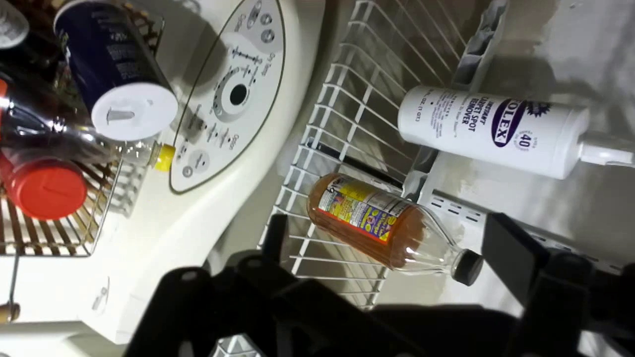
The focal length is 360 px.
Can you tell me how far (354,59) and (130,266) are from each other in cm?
44.6

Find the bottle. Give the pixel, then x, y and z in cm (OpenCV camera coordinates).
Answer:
(364, 218), at (4.3, 3.6, 35.0)

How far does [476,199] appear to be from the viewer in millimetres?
579

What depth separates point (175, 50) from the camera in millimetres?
531

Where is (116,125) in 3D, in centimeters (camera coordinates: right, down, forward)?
(-21.0, -5.7, 37.5)

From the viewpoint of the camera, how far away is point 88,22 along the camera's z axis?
1.226 ft

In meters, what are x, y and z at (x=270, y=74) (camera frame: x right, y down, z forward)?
(-0.071, -0.151, 0.515)

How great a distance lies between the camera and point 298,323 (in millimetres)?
88

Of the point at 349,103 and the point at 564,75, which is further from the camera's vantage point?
the point at 564,75

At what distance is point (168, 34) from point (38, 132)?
0.216m

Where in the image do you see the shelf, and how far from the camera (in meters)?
(330, 89), 0.402 meters

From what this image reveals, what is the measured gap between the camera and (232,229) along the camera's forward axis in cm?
59.2

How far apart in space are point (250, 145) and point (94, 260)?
314mm

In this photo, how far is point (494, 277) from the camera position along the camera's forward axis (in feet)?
1.761

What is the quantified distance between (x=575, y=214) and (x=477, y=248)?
0.135m

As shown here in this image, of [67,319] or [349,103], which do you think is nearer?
[349,103]

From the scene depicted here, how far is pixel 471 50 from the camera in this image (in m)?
0.559

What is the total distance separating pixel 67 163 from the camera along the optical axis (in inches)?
15.88

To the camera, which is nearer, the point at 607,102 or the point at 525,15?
the point at 607,102
